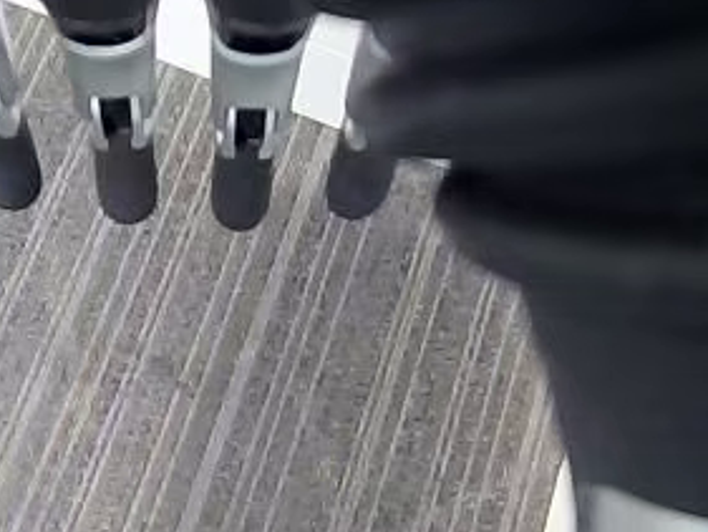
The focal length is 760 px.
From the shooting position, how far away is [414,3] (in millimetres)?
71

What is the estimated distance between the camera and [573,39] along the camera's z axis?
65mm

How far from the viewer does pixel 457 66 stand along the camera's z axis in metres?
0.07

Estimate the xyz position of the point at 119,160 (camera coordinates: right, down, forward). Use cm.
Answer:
(-6.6, -3.1, 21.1)

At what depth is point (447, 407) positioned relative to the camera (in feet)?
2.19

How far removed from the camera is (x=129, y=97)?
17.2 cm

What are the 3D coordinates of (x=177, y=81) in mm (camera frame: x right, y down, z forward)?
(-159, -169, 683)

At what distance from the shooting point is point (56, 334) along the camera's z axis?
0.60 meters

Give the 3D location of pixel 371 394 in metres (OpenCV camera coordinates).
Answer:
(0.014, 0.106, 0.655)

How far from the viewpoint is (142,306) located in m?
0.62

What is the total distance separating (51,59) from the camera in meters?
0.66

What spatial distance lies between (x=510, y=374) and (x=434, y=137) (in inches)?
24.94

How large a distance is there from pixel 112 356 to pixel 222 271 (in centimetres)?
11.9

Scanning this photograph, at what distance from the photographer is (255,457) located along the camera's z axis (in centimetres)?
61.7

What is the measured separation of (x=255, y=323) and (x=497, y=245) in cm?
57.7
